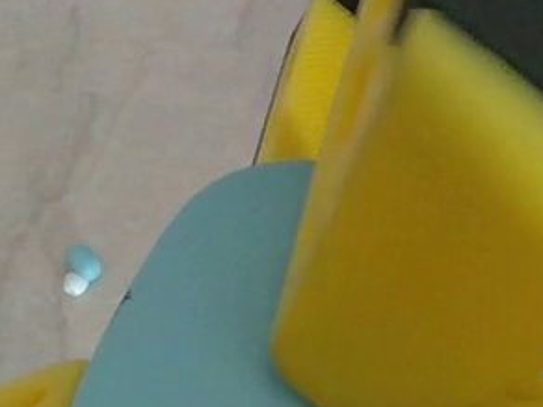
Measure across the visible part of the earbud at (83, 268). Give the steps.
Physical size: about 2.5 cm
Opposite edges: (83, 246), (83, 294)
Apparent size = 294 - 246 = 48 px
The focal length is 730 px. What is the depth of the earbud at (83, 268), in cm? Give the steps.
Distance = focal length * physical size / apparent size = 730 * 2.5 / 48 = 38.0 cm
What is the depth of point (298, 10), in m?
0.59
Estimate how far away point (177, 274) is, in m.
0.08
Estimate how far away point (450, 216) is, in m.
0.06
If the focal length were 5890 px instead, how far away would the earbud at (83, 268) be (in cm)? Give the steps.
Distance = focal length * physical size / apparent size = 5890 * 2.5 / 48 = 306.8 cm
